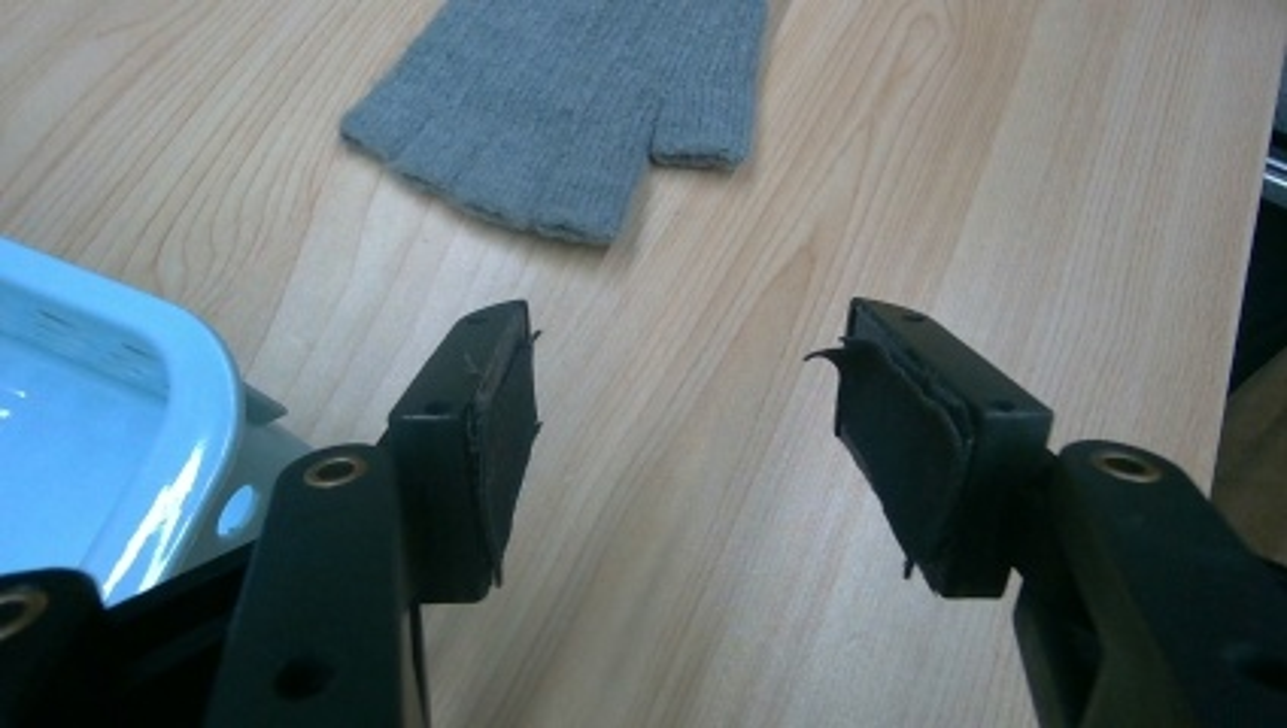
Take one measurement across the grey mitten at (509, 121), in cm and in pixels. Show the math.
Real size ≈ 12.3 cm
Endpoints: (344, 121), (751, 121)
Size in pixels = 751 - 344 = 407 px
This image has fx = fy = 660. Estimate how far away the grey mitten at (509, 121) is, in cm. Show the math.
Depth = focal length × real size / size in pixels = 660 × 12.3 / 407 = 19.9 cm
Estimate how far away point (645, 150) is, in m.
0.20
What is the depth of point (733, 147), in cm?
19.4
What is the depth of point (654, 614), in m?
0.16
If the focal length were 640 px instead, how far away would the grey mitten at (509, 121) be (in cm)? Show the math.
Depth = focal length × real size / size in pixels = 640 × 12.3 / 407 = 19.3 cm
